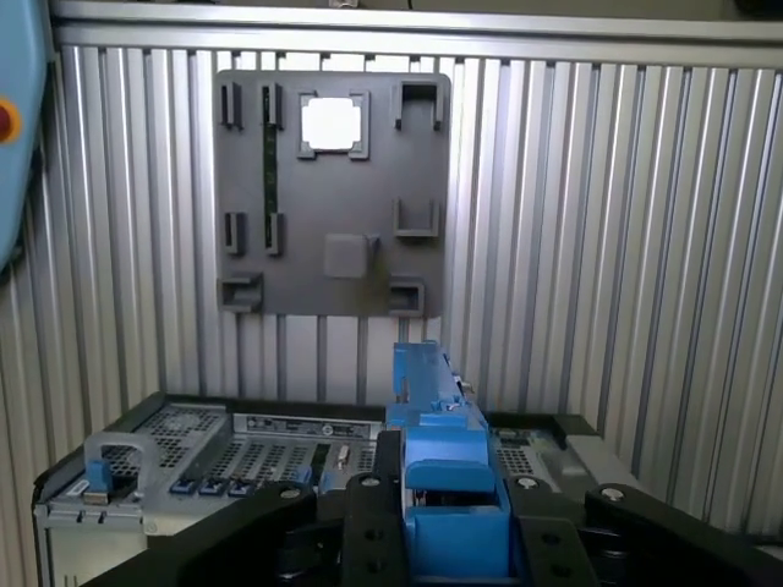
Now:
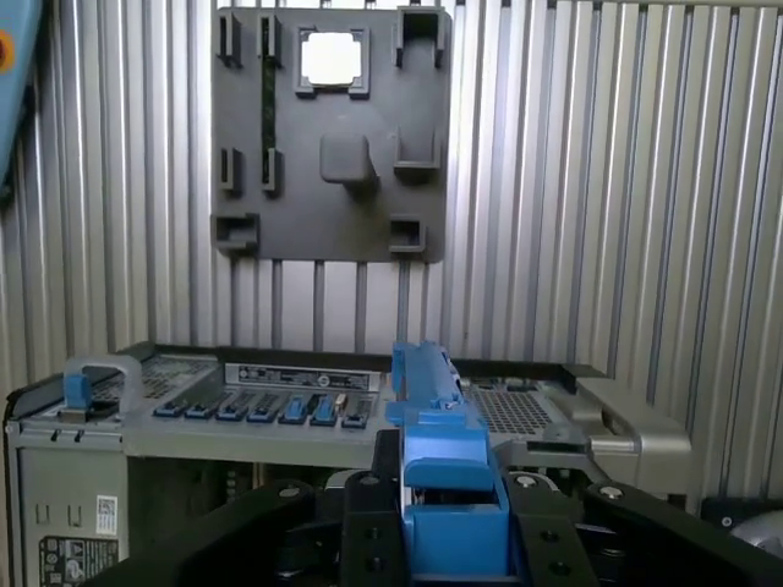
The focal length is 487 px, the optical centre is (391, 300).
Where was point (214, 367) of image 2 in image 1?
[223, 419]
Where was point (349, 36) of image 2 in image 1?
[349, 101]
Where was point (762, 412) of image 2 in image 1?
[746, 455]
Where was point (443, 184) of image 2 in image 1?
[441, 240]
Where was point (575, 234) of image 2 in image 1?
[570, 288]
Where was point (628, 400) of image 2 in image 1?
[614, 468]
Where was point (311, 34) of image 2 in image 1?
[311, 100]
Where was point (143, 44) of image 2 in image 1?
[145, 104]
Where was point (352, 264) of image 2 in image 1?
[354, 319]
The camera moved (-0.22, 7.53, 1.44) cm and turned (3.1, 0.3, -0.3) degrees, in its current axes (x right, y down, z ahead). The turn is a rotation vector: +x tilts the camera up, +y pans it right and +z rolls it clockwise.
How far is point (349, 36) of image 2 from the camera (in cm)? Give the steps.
In image 1: (349, 101)
Lens distortion: small
Without the rotation = (349, 101) rotated by (-3.1, -0.3, 0.3) degrees = (348, 131)
Shift in y = 131 − 36 = 95 px
Pixels from centre = 131 − 300 = -169 px
Depth = (focal length × move down − pixels from centre × move ahead) / shift = (487 × 7.53 − (-169) × 1.44) / 95 = (3667.11 − (-243.36)) / 95 = 3910.47 / 95 = 41.2 cm
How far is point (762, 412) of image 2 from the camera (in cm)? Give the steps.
In image 1: (746, 455)
Lens distortion: small
Without the rotation = (746, 455) rotated by (-3.1, -0.3, 0.3) degrees = (748, 486)
Shift in y = 486 − 412 = 74 px
Pixels from centre = 486 − 300 = 186 px
Depth = (focal length × move down − pixels from centre × move ahead) / shift = (487 × 7.53 − 186 × 1.44) / 74 = (3667.11 − 267.84) / 74 = 3399.27 / 74 = 45.9 cm
